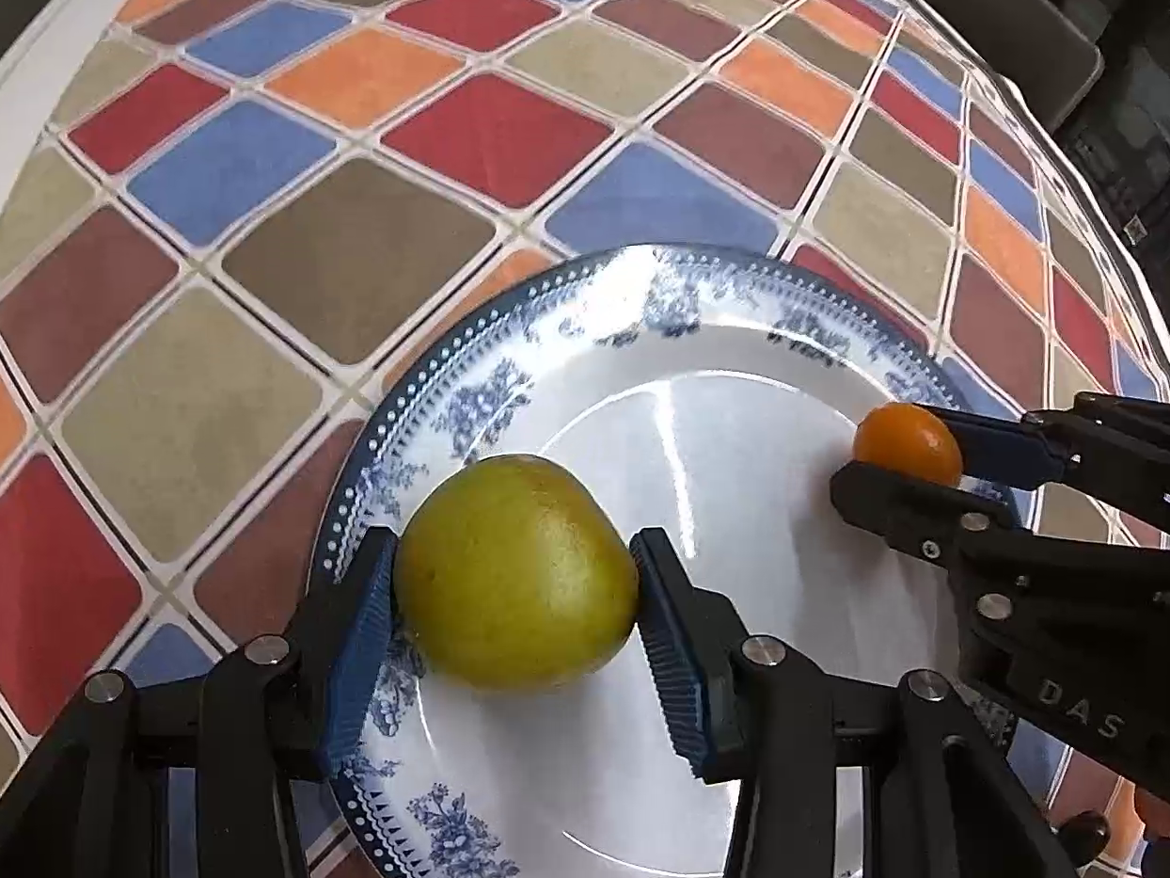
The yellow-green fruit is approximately 40 mm in width.
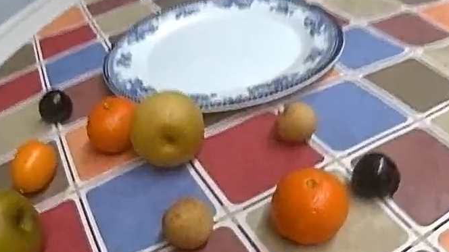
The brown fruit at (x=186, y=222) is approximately 26 mm in width.
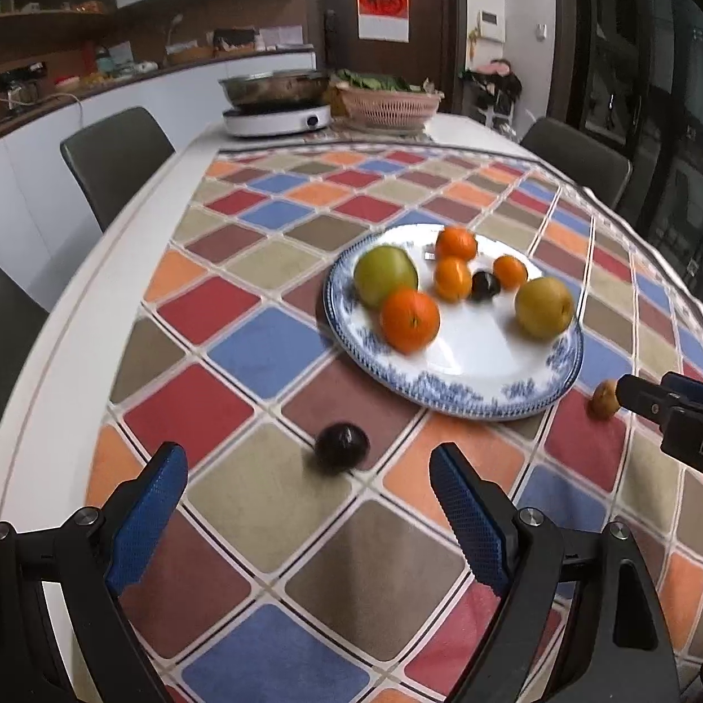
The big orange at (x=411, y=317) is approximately 40 mm in width.
